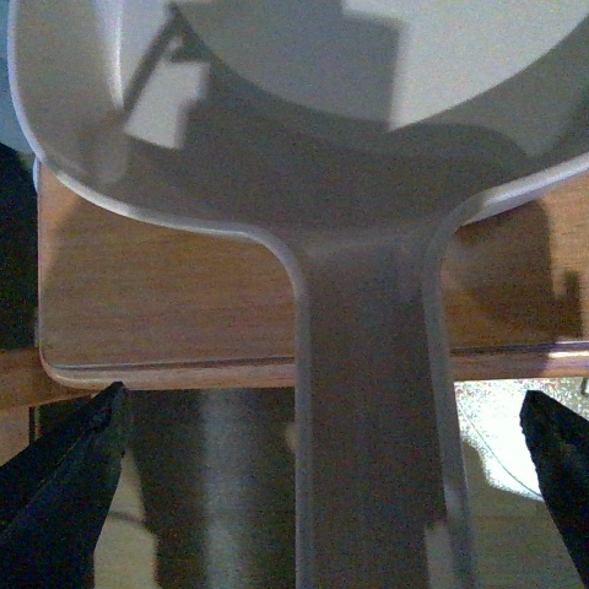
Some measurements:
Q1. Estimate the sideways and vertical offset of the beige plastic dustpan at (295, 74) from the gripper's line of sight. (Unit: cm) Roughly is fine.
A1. left: 0 cm, up: 5 cm

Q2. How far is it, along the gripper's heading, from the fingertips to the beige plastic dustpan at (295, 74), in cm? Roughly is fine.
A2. 12 cm

